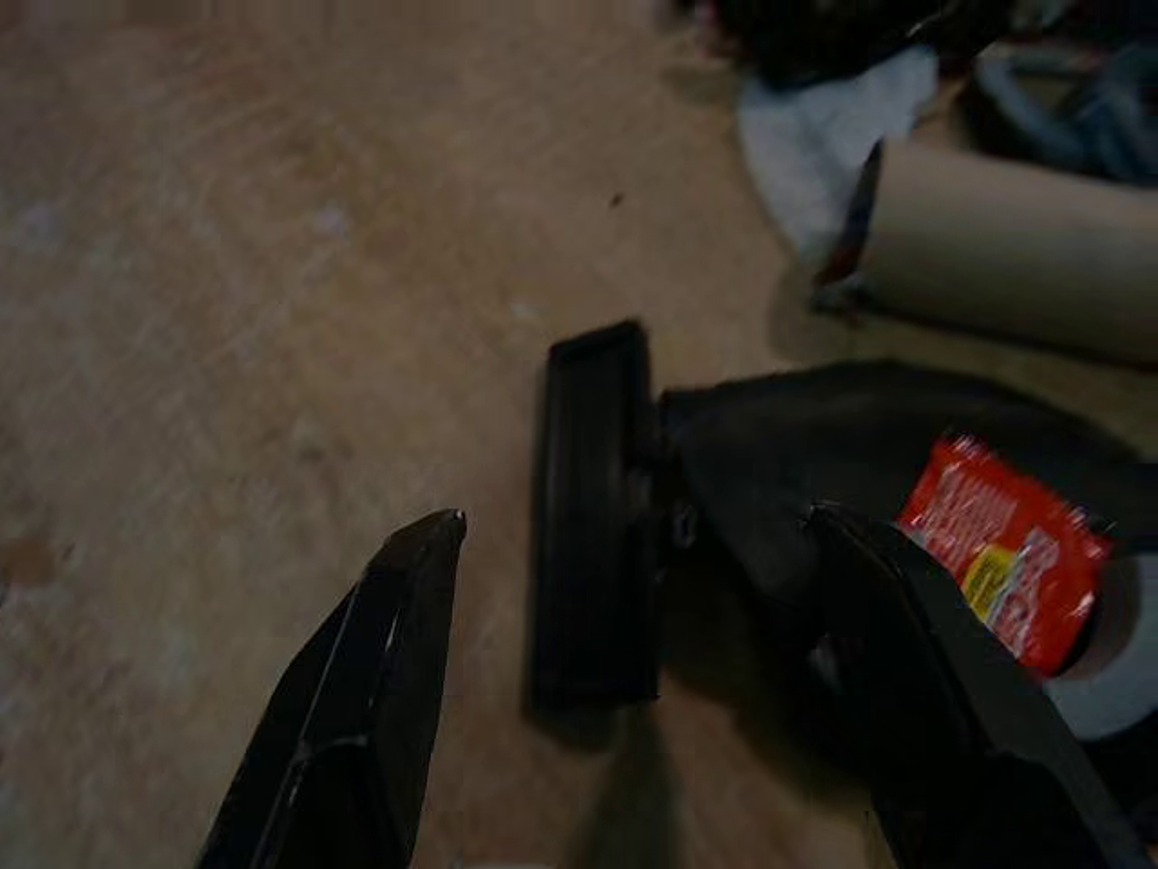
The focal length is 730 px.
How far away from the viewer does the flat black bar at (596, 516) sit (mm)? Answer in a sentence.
The camera sees the flat black bar at (596, 516) at a depth of 137 millimetres.
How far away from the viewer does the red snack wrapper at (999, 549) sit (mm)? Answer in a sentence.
The camera sees the red snack wrapper at (999, 549) at a depth of 128 millimetres.
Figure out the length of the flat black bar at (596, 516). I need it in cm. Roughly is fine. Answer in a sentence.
At full length, the flat black bar at (596, 516) measures close to 8 centimetres.
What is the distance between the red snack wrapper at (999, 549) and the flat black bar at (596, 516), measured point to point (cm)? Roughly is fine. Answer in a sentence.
The distance separating the red snack wrapper at (999, 549) and the flat black bar at (596, 516) is roughly 7 centimetres.
